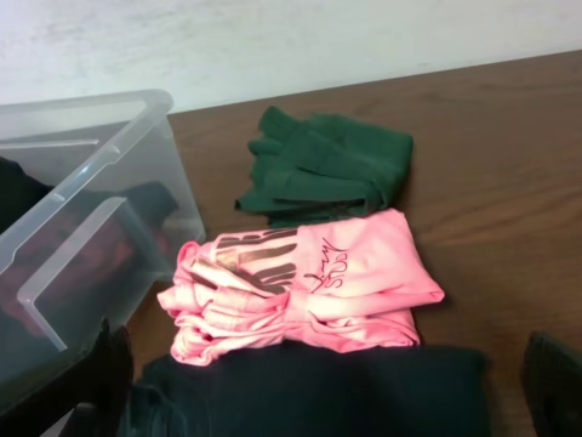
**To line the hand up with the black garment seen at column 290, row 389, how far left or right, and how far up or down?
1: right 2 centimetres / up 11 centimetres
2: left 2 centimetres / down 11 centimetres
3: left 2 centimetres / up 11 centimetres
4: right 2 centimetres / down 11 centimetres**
2

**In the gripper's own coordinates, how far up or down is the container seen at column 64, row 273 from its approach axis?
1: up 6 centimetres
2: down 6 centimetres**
2

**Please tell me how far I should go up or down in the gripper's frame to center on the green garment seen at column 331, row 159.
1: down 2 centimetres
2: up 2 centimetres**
1

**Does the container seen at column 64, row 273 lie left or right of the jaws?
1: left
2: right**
1

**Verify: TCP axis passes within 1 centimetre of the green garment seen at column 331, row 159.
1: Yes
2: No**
2

